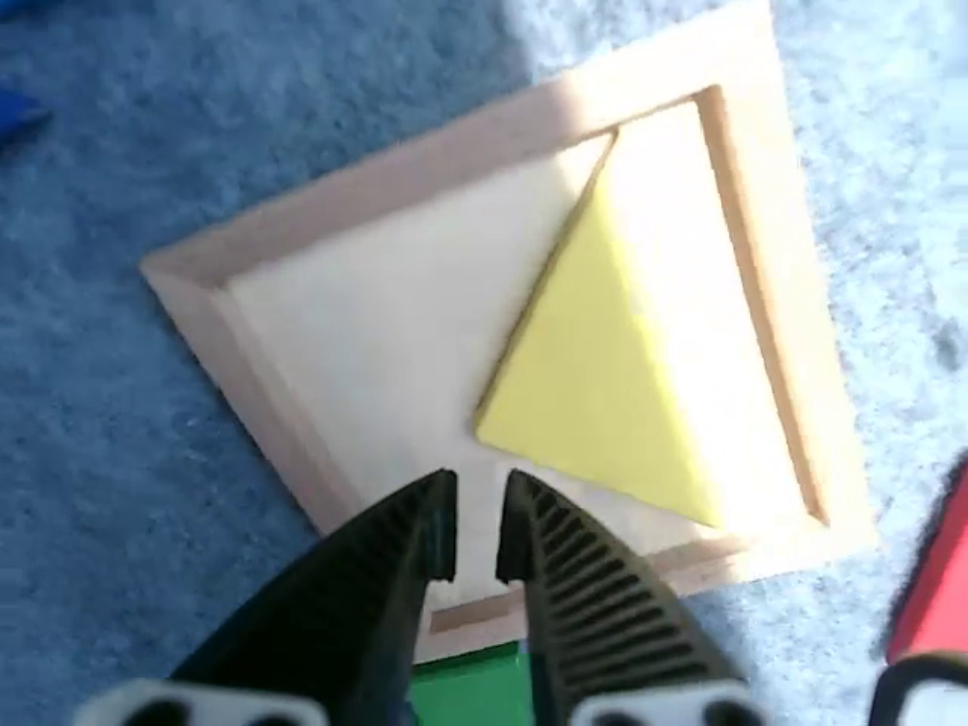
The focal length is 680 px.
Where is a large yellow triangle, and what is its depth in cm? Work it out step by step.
Pixel: (605, 378)
Opposite edges: (492, 377), (747, 307)
Span in pixels = √((747 − 492)² + (377 − 307)²) = 264 px
Actual span ≈ 5.4 cm
Distance = focal length × actual span / span in pixels = 680 × 5.4 / 264 = 13.9 cm
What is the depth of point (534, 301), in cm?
13.7
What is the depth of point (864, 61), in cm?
11.9
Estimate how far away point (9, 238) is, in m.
0.141
